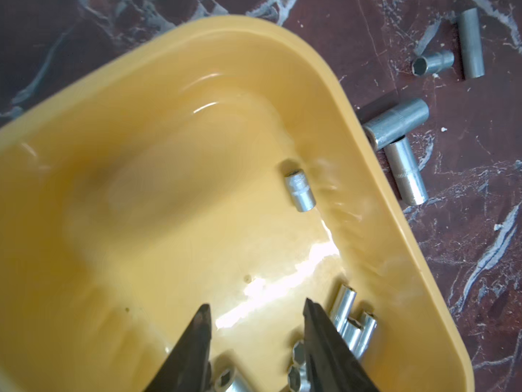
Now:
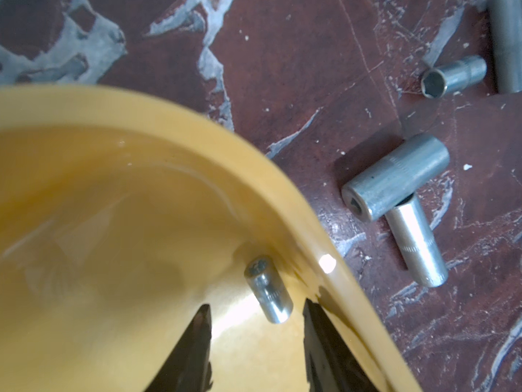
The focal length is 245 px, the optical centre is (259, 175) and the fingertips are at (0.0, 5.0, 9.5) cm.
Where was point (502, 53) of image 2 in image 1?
[466, 51]
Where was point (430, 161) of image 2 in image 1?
[417, 113]
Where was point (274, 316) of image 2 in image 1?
[304, 204]
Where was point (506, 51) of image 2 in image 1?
[468, 50]
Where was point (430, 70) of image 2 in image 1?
[417, 57]
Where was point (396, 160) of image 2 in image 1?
[394, 110]
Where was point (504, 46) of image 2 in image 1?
[467, 46]
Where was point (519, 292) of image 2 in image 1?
[484, 231]
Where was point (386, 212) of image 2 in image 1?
[386, 146]
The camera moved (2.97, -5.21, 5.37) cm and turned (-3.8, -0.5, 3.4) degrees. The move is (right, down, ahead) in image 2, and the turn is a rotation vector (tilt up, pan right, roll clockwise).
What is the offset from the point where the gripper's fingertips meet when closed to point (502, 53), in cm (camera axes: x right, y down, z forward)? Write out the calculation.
Same point in image 1: (466, 51)
Lens distortion: small, but non-square pixels can throw off triangulation
Depth by eye ≈ 12.6 cm
Right of the camera ≈ 12.6 cm
Down from the camera ≈ -5.9 cm
Offset = (right, down, depth) - fingertips = (12.6, -5.9, 12.6) - (0.0, 5.0, 9.5) = (12.6, -10.9, 3.1) cm
Between the fingers? no
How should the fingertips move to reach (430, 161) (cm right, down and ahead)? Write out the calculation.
Same point in image 1: (417, 113)
Lens distortion: small
Corrected for the turn = (417, 113) rotated by (3.8, 0.5, -3.4) degrees = (419, 85)
Shift in y = 85 - 161 = -76 px
Pixels from centre = 85 - 175 = -90 px
Depth = (focal length · move down - pixels from centre · move ahead) / shift = (245 · (-5.21) - (-90) · 5.37) / (-76) = (-1276.45 - (-483.3)) / (-76) = -793.15 / (-76) = 10.4 cm
Right of the camera = (x - centre x) · depth / focal length = (430 - 259) · 10.4 / 245 = 7.3 cm
Down from the camera = (y - centre y) · depth / focal length = (161 - 175) · 10.4 / 245 = -0.6 cm
Offset = (right, down, depth) - fingertips = (7.3, -0.6, 10.4) - (0.0, 5.0, 9.5) = (7.3, -5.6, 0.9) cm
Between the fingers? no
